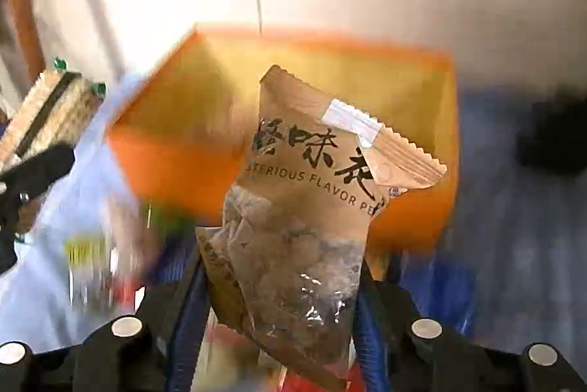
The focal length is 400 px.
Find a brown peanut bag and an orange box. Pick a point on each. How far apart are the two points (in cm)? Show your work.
Brown peanut bag: at (325, 167), depth ≈ 10.6 cm
Orange box: at (408, 88), depth ≈ 47.5 cm
Offset across the image ≈ 16.9 cm
Depth offset = 47.5 − 10.6 = 36.9 cm
Straight-line distance = √(offset across the image² + depth offset²) = √(16.9² + 36.9²) = 40.6 cm
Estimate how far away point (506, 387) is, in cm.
6.1
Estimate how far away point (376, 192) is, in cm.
10.3
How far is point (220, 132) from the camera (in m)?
0.502
